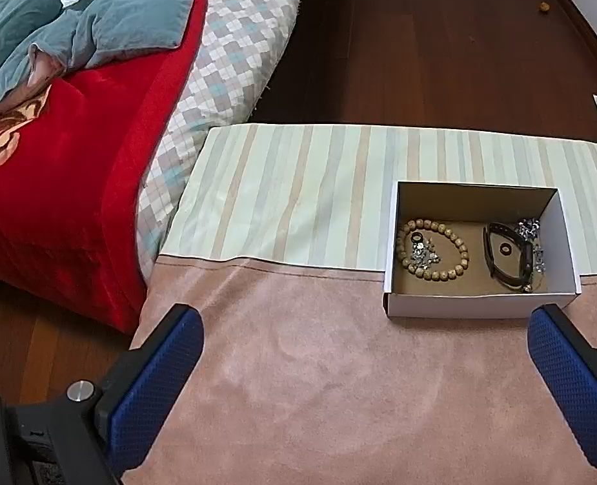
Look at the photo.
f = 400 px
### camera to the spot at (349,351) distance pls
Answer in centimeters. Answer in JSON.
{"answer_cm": 38.4}

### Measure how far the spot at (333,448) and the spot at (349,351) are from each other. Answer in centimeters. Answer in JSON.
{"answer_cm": 10.0}

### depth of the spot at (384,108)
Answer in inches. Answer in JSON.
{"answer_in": 44.9}

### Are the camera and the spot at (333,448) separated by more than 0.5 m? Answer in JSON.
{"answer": false}

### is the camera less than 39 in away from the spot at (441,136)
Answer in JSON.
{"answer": true}

